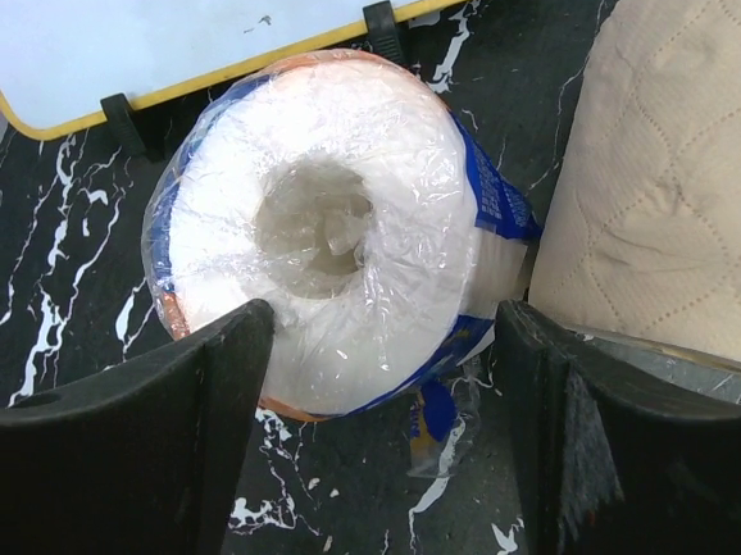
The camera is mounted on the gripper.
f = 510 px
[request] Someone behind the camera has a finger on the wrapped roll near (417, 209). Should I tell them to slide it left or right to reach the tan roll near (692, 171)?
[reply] Right.
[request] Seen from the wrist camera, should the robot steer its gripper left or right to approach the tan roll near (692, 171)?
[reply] Right.
